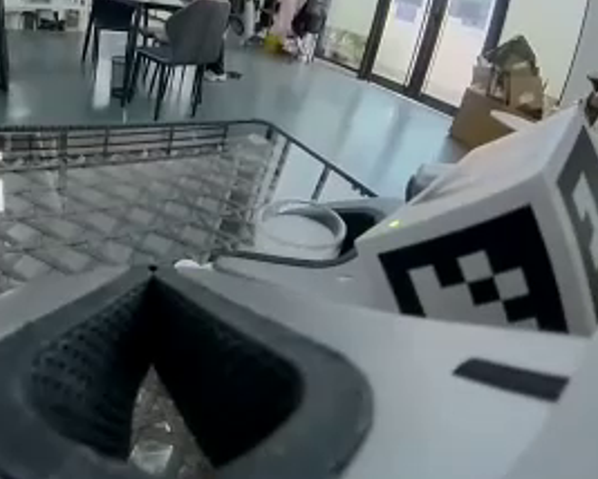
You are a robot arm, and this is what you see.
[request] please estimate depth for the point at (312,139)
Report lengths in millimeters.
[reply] ~2355 millimeters.
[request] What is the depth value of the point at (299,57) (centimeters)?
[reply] ~454.7 centimeters.
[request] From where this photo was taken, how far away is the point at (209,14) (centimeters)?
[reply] ~146.5 centimeters.
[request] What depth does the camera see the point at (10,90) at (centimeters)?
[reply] ~145.6 centimeters.
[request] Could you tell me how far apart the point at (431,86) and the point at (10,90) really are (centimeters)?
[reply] ~466.9 centimeters.
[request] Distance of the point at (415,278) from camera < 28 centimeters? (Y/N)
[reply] Y.
